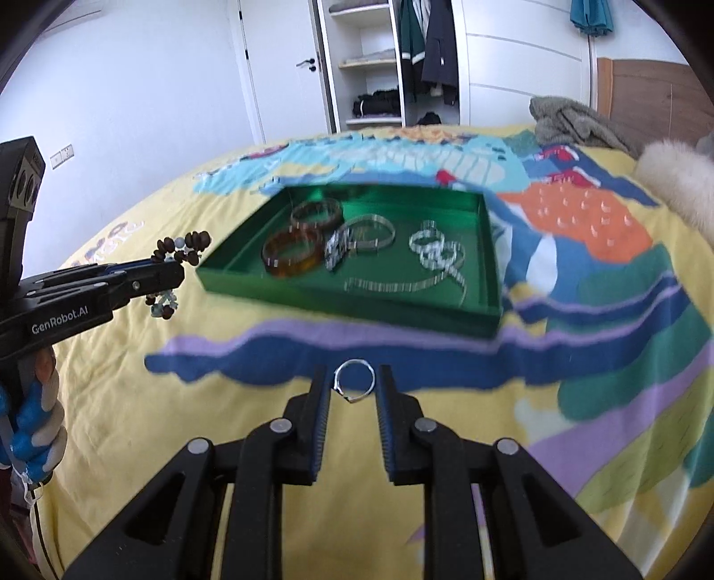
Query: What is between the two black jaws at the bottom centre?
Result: A thin silvery ring
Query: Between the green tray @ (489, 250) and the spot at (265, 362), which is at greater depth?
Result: the green tray @ (489, 250)
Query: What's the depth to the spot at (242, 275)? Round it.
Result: about 0.24 metres
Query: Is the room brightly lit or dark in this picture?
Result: Brightly lit
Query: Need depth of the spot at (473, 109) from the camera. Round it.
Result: about 1.05 metres
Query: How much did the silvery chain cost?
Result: Can't tell from the photo
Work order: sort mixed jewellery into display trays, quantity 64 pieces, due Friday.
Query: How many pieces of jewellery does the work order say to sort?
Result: The work order says to sort 64 pieces.
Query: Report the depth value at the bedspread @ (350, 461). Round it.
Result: about 0.15 metres
